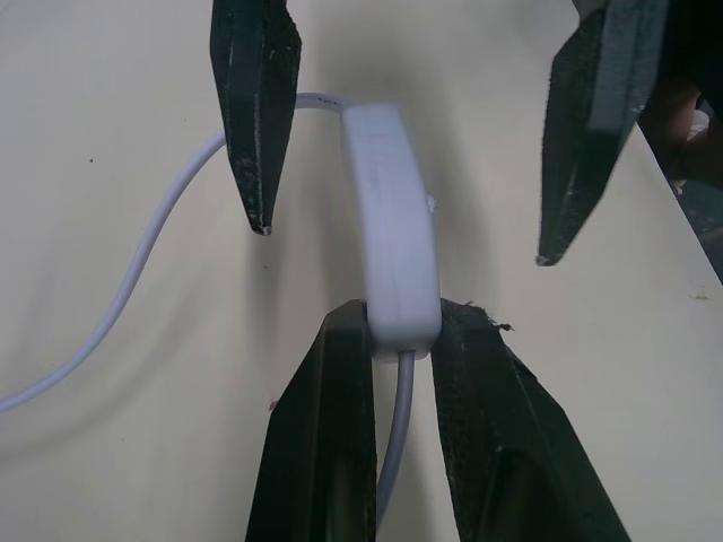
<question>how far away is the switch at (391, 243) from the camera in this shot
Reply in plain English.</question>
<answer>Judging by eye, the switch at (391, 243) is 8.2 cm from the camera.</answer>
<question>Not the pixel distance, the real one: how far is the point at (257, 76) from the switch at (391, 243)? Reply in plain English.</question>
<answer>The point at (257, 76) and the switch at (391, 243) sit about 4.5 cm from each other.</answer>
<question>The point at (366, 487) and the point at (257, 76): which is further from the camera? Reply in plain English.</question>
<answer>As for the point at (366, 487) and the point at (257, 76), the farther away is the point at (257, 76).</answer>
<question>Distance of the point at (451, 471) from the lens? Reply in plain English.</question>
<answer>In this image, the depth of the point at (451, 471) is roughly 8.0 cm.</answer>
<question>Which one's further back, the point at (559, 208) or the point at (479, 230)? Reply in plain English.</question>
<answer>Out of the point at (559, 208) and the point at (479, 230), the one further from the camera is the point at (479, 230).</answer>
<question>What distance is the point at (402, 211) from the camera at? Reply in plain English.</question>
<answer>The camera is separated from the point at (402, 211) by 8.4 cm.</answer>
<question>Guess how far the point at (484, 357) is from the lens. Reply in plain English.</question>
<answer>The point at (484, 357) lies at roughly 7.1 cm from the camera.</answer>
